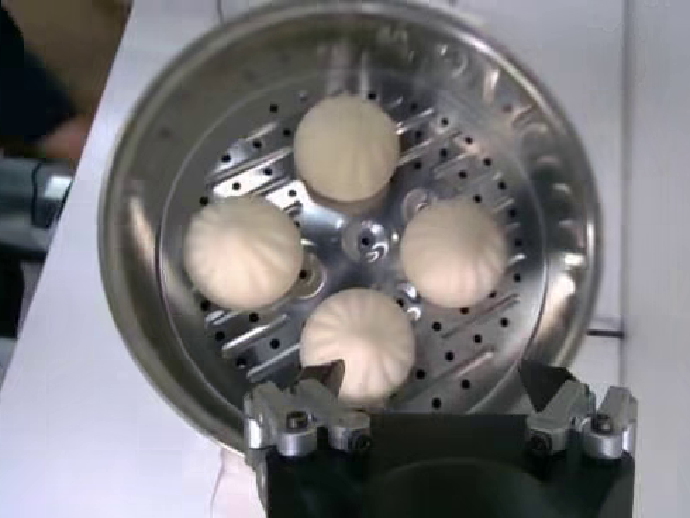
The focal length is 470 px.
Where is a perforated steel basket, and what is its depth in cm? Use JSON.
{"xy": [489, 142], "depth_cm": 37.3}
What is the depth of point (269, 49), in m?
0.323
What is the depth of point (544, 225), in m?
0.355
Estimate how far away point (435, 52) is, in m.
0.340
